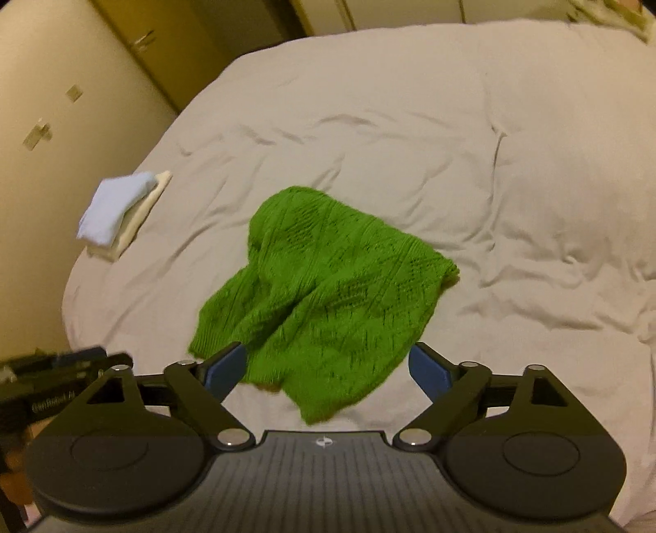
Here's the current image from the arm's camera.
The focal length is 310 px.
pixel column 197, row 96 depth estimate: 99.4cm.
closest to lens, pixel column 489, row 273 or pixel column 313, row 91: Pixel column 489, row 273.
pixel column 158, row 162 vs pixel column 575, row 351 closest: Pixel column 575, row 351.
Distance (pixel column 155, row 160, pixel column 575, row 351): 115.2cm.
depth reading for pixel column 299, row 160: 59.8cm.
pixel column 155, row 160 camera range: 84.0cm.
